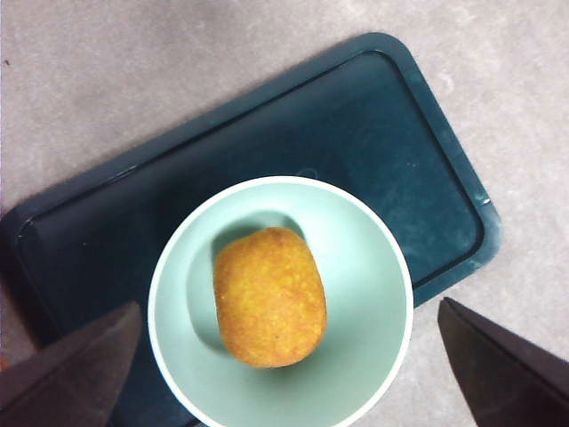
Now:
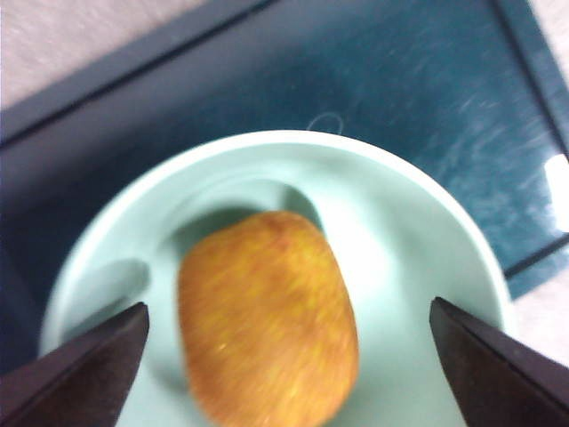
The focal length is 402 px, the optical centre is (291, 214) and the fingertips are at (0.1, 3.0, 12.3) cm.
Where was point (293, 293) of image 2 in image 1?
[286, 270]
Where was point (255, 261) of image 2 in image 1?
[263, 252]
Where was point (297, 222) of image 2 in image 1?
[288, 232]
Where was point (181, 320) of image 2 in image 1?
[217, 291]
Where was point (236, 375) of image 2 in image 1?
[251, 321]
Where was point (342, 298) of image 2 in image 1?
[316, 277]
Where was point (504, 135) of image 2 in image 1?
[424, 184]
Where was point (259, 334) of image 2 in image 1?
[265, 295]
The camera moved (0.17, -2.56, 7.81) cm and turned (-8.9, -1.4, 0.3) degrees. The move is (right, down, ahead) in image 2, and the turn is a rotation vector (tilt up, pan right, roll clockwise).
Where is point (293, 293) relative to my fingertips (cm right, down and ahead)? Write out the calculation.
Same point in image 1: (286, 270)
Lens distortion: small
With the camera's turn undone = (286, 270) rotated by (8.9, 1.4, -0.3) degrees = (296, 207)
Disparity in y = 207 - 293 = -86 px
Pixels from centre = 207 - 214 = -7 px
Depth = (focal length * move down - pixels from centre * move ahead) / disparity = (402 * (-2.56) - (-7) * 7.81) / (-86) = (-1029.12 - (-54.67)) / (-86) = -974.45 / (-86) = 11.3 cm
Right of the camera = (x - centre x) * depth / focal length = (293 - 291) * 11.3 / 402 = 0.1 cm
Down from the camera = (y - centre y) * depth / focal length = (293 - 214) * 11.3 / 402 = 2.2 cm
Offset = (right, down, depth) - fingertips = (0.1, 2.2, 11.3) - (0.1, 3.0, 12.3) = (0.0, -0.8, -1.0) cm
Between the fingers? maybe
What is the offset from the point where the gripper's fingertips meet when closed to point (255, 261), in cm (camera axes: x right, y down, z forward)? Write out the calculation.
Same point in image 1: (263, 252)
Lens distortion: small
With the camera's turn undone = (263, 252) rotated by (8.9, 1.4, -0.3) degrees = (273, 190)
Disparity in y = 190 - 261 = -71 px
Pixels from centre = 190 - 214 = -24 px
Depth = (focal length * move down - pixels from centre * move ahead) / disparity = (402 * (-2.56) - (-24) * 7.81) / (-71) = (-1029.12 - (-187.44)) / (-71) = -841.68 / (-71) = 11.9 cm
Right of the camera = (x - centre x) * depth / focal length = (255 - 291) * 11.9 / 402 = -1.1 cm
Down from the camera = (y - centre y) * depth / focal length = (261 - 214) * 11.9 / 402 = 1.4 cm
Offset = (right, down, depth) - fingertips = (-1.1, 1.4, 11.9) - (0.1, 3.0, 12.3) = (-1.2, -1.6, -0.4) cm
Between the fingers? maybe
